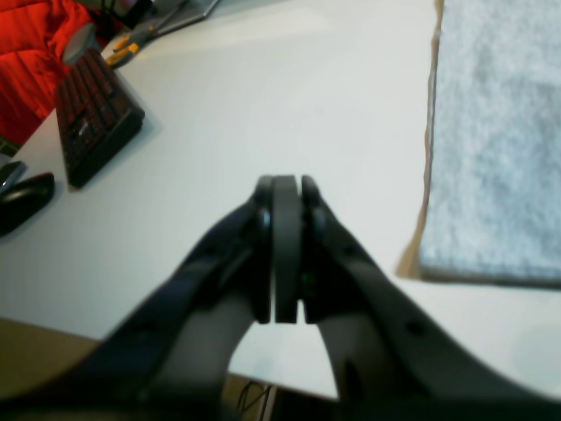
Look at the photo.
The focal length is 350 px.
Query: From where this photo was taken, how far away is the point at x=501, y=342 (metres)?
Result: ~0.143 metres
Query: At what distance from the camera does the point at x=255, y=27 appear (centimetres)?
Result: ~45.0 centimetres
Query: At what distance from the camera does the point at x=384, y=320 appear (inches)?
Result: ~2.5 inches
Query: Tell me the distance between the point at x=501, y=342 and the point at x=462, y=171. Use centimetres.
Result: ~9.6 centimetres
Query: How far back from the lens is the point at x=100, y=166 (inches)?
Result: ~16.6 inches
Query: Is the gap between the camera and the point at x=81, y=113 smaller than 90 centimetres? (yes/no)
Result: yes
